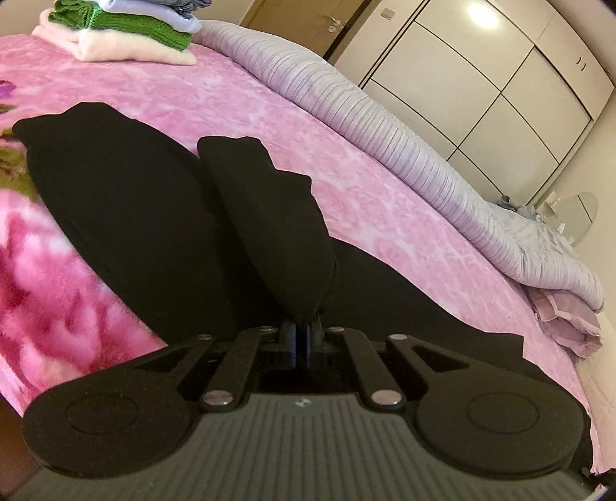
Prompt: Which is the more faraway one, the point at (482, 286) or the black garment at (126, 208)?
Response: the point at (482, 286)

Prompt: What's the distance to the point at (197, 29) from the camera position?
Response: 17.4 in

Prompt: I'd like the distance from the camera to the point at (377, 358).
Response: 3.2 in

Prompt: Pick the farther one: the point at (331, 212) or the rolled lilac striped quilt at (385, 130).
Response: the rolled lilac striped quilt at (385, 130)

